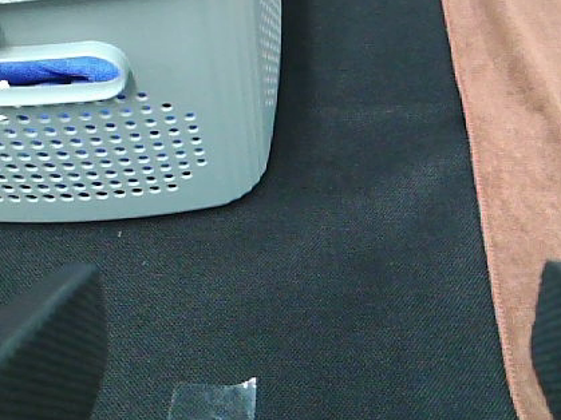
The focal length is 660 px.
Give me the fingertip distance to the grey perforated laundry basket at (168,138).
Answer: 25 centimeters
